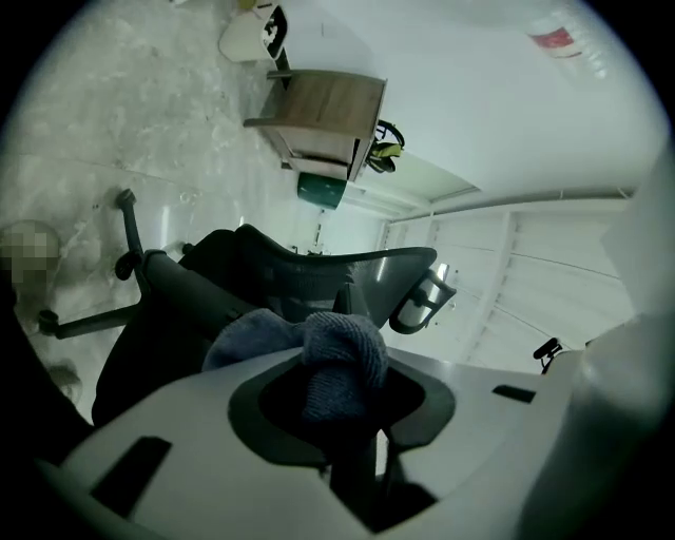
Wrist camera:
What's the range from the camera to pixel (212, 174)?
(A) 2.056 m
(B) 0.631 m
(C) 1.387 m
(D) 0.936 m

(B)

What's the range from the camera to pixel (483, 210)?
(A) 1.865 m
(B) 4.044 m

(A)

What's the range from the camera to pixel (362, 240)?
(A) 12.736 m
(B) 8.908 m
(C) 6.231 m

(C)

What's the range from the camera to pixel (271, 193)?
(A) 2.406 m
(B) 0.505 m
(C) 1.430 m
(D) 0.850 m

(C)

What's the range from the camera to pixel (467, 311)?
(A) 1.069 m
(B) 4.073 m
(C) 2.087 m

(C)

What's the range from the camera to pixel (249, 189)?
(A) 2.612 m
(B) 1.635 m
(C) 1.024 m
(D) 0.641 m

(C)

